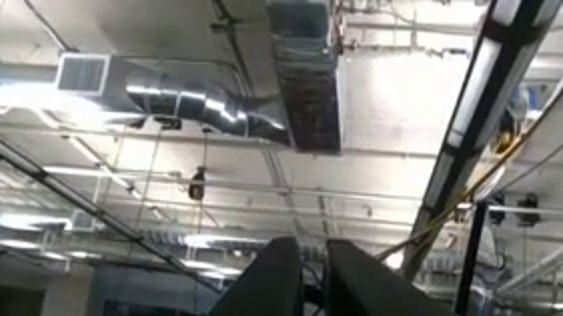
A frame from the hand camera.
Camera-wise, the surface at (321, 15) or the surface at (309, 171), which is closer?

surface at (321, 15)

Along the viewing direction, how far away is the surface at (69, 181) in metres? Number only.

5.06

From the surface at (445, 253), how far is the surface at (491, 301) in metres? Number only.

0.55

Range to the surface at (19, 245) in metres? Number only.

4.84

Checking: how far is the surface at (261, 193) from my camera right now in metres? Number only.

5.19

Looking at this photo, what's the depth of the surface at (445, 253) in metres? Number only.

4.79

